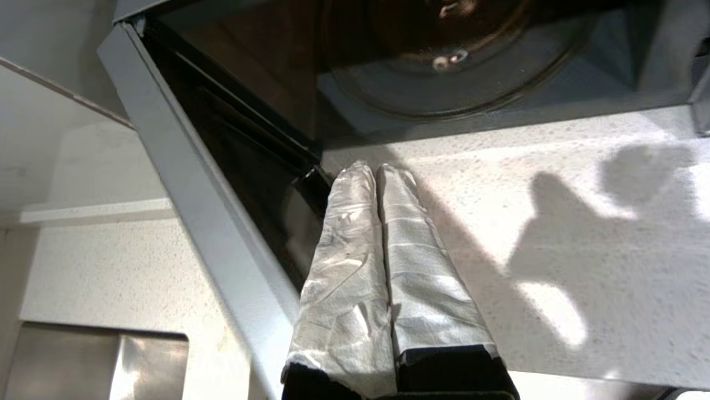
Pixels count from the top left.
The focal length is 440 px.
The camera depth at the open door near (190, 179) is 23 centimetres.
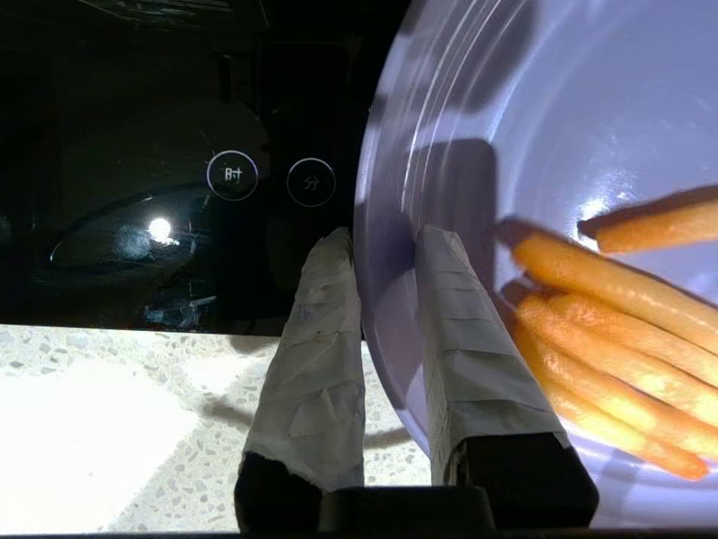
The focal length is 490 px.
The camera depth at pixel (603, 168) is 14 centimetres.
